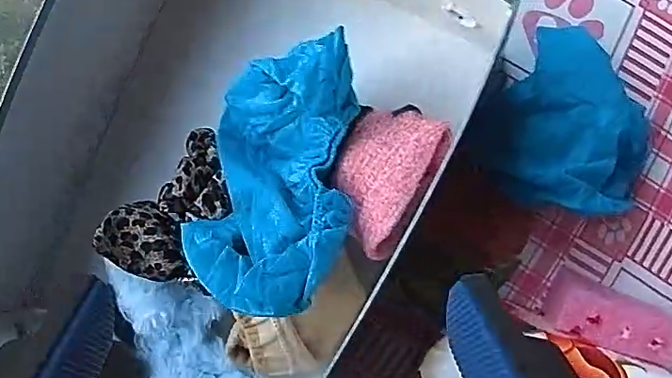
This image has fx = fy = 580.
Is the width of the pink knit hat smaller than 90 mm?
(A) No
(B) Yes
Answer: B
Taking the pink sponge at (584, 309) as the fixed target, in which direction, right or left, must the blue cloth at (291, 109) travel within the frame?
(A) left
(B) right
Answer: B
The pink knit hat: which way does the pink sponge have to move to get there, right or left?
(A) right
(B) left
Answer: B
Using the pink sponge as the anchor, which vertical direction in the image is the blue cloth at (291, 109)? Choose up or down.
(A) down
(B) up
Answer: B
